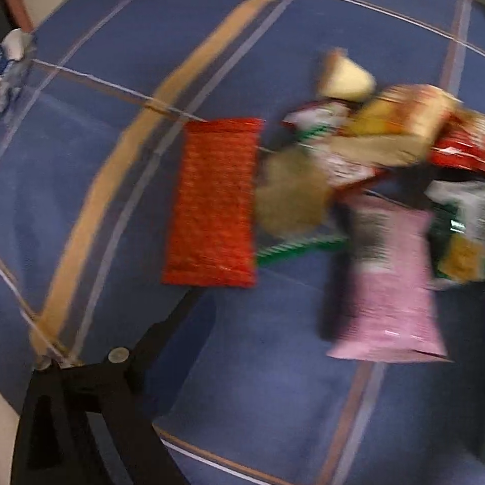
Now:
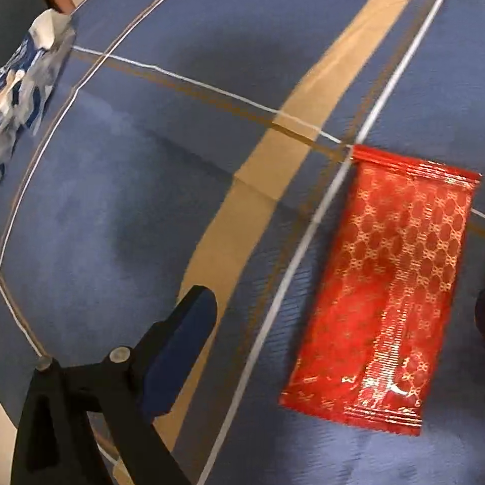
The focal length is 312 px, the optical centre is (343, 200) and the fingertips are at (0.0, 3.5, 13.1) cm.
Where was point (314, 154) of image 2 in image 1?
[167, 120]
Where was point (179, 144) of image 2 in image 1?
[95, 122]
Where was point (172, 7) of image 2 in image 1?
[102, 31]
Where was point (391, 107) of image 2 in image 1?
[218, 89]
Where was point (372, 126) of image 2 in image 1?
[204, 101]
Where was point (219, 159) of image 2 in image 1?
[114, 129]
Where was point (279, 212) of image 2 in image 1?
[142, 153]
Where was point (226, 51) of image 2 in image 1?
[128, 63]
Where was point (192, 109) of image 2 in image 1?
[105, 100]
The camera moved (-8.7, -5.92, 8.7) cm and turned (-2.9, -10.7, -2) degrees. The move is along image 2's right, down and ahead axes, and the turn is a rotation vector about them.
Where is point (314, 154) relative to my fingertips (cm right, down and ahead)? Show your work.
In image 1: (167, 120)
Lens distortion: too large to triangulate
Estimated depth: about 15.0 cm
Right of the camera = (x - centre x) * depth / focal length = (314 - 343) * 15.0 / 312 = -1.4 cm
Down from the camera = (y - centre y) * depth / focal length = (154 - 200) * 15.0 / 312 = -2.2 cm
Offset = (right, down, depth) - fingertips = (-1.4, -2.2, 15.0) - (0.0, 3.5, 13.1) = (-1.4, -5.7, 1.9) cm
If I closed now, would that point be between the fingertips? no
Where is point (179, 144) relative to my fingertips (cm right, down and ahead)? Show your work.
In image 1: (95, 122)
Lens distortion: too large to triangulate
Estimated depth: about 15.4 cm
Right of the camera: about -9.1 cm
Down from the camera: about -3.1 cm
Offset = (right, down, depth) - fingertips = (-9.1, -3.1, 15.4) - (0.0, 3.5, 13.1) = (-9.1, -6.6, 2.3) cm
If I closed now, would that point be between the fingertips? no
